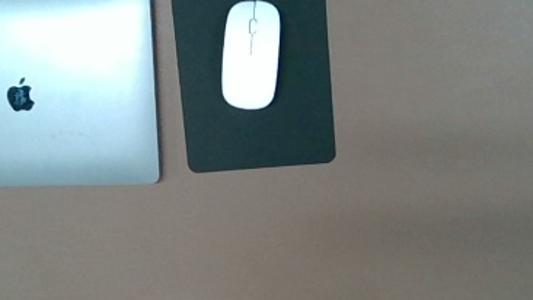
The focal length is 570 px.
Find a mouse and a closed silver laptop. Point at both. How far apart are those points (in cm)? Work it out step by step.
Mouse: at (254, 53), depth ≈ 59.0 cm
Closed silver laptop: at (21, 89), depth ≈ 62.5 cm
Difference in the image plane ≈ 26.0 cm
Depth difference = 62.5 - 59.0 = 3.5 cm
Straight-line distance = sqrt(difference in the image plane^2 + depth difference^2) = sqrt(26.0^2 + 3.5^2) = 26.2 cm
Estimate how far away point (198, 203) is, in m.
0.64
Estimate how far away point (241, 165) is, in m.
0.63
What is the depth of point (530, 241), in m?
0.63
